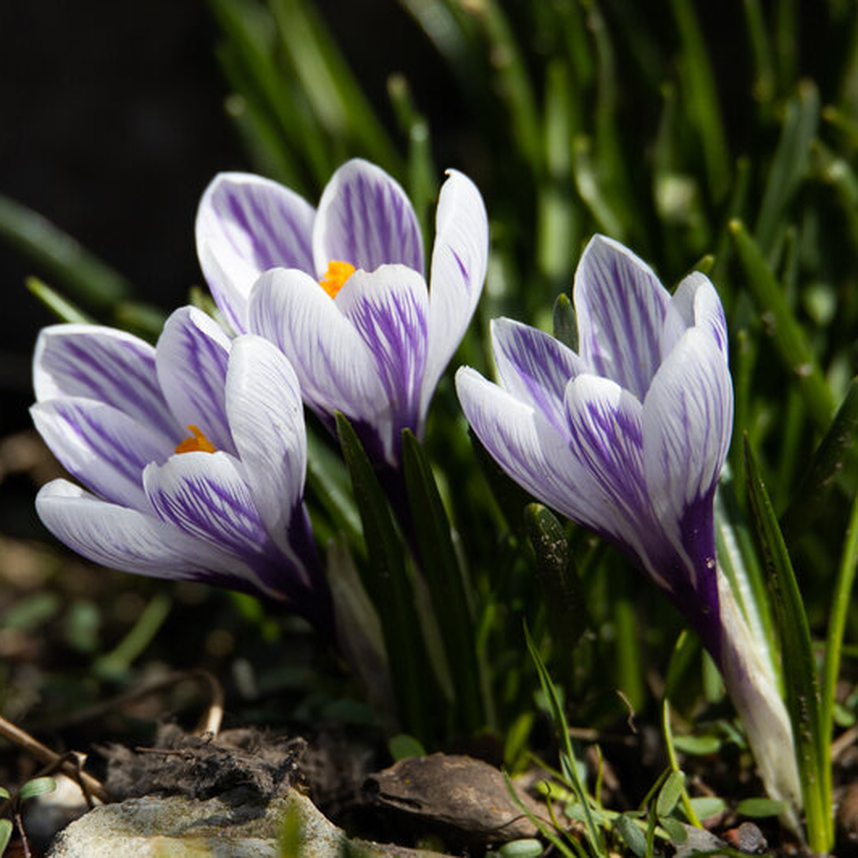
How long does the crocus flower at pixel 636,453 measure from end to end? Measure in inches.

3.8 inches

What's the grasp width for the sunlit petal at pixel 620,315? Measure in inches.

0.6 inches

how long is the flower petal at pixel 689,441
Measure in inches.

1.5 inches

